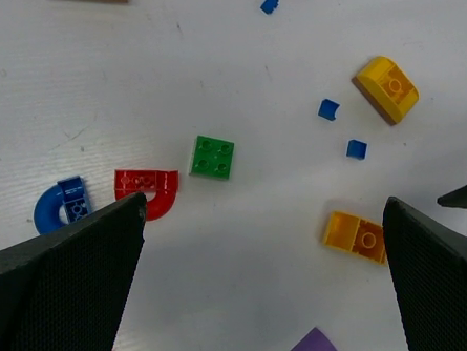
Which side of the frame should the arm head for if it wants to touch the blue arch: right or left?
Left.
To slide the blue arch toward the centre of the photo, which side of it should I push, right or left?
Left.
